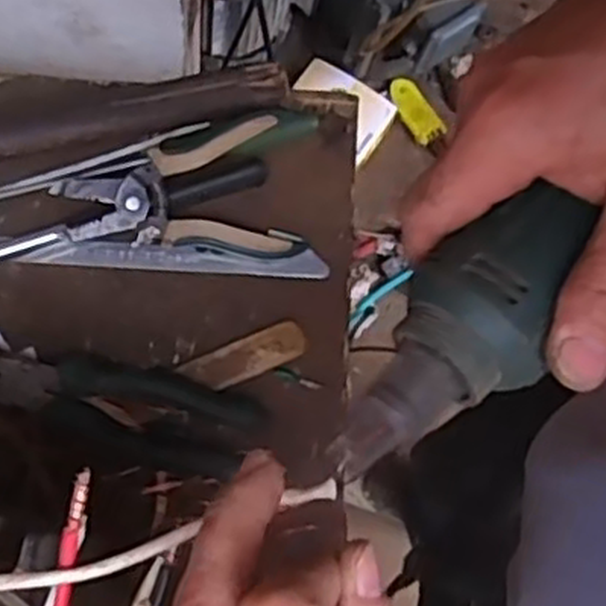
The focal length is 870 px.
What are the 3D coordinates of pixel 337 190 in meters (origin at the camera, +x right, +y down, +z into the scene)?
(0.022, -0.075, 0.582)

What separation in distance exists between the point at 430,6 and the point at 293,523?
915 millimetres

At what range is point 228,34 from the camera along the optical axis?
1294 mm

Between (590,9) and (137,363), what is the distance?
0.36 meters

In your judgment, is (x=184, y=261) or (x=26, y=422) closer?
(x=26, y=422)

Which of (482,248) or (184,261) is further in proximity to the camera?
(184,261)

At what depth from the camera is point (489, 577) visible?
46.9cm

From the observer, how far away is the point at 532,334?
10.37 inches

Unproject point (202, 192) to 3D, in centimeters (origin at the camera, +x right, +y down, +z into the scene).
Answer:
(-6.6, -7.3, 55.8)

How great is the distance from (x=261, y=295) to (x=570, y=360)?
0.32m

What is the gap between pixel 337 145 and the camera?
0.59 meters

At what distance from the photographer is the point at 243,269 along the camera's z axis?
22.40 inches

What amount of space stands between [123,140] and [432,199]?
333mm

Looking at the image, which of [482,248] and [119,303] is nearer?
[482,248]

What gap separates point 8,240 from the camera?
1.808 feet

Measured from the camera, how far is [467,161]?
26.9 cm

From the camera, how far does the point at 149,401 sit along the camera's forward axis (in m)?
0.53

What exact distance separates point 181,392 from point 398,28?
798 mm

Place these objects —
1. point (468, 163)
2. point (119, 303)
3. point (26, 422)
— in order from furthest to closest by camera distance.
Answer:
1. point (119, 303)
2. point (26, 422)
3. point (468, 163)

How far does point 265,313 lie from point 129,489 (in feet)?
0.46

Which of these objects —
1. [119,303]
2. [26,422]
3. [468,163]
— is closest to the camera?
[468,163]

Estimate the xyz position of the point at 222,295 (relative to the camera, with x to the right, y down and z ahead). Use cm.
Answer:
(-5.3, -0.5, 56.3)

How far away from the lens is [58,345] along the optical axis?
1.810ft
